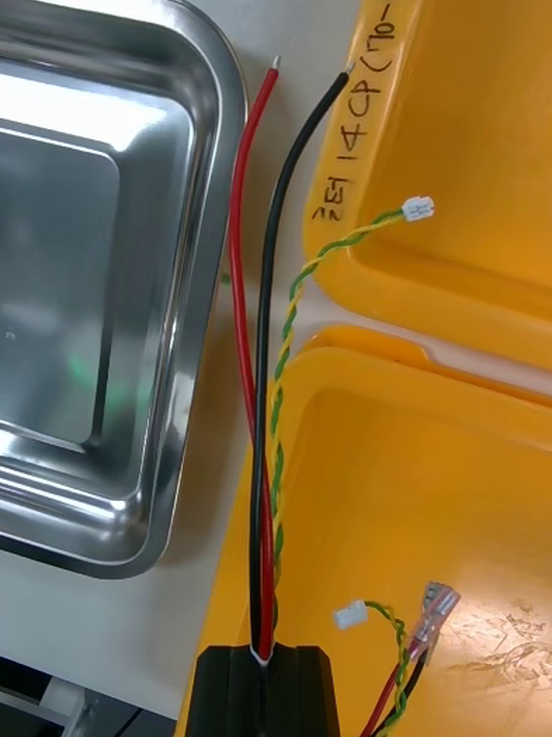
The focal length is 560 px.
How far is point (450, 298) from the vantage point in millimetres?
177

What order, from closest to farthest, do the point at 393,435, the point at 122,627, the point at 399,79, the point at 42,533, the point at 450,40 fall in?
the point at 399,79 → the point at 450,40 → the point at 393,435 → the point at 42,533 → the point at 122,627

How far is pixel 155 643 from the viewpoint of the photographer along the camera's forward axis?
0.33 m

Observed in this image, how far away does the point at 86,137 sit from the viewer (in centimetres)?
24.3

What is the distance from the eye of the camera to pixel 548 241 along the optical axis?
22.8 centimetres

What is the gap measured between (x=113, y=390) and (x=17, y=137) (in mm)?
122

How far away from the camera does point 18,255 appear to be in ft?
0.86

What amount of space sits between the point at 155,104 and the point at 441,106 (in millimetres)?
116

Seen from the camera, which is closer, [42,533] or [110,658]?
[42,533]

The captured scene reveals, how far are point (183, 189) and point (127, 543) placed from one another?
176mm

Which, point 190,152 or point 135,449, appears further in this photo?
point 135,449

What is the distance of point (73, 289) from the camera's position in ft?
0.87

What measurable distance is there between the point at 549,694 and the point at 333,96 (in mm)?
314

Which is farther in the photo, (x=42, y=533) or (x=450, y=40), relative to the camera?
(x=42, y=533)

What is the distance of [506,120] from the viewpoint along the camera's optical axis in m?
0.22

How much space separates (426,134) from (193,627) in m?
0.28

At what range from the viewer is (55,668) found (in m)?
0.35

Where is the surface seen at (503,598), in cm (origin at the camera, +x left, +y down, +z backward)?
(-11.6, 11.7, -27.9)

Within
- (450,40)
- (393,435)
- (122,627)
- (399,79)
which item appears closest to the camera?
(399,79)

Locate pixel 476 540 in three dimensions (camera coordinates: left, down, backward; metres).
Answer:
(-0.099, 0.085, -0.271)

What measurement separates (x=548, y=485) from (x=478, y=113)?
166mm

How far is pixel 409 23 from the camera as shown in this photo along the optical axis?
0.16 metres

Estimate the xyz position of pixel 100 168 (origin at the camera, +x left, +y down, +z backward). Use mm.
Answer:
(77, -88, -246)
